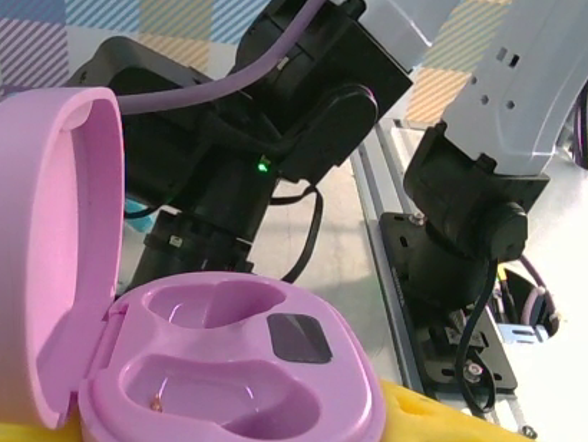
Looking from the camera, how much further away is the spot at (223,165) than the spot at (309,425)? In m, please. 0.225
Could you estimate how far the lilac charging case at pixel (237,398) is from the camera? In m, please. 0.074
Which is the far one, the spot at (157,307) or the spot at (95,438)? spot at (157,307)
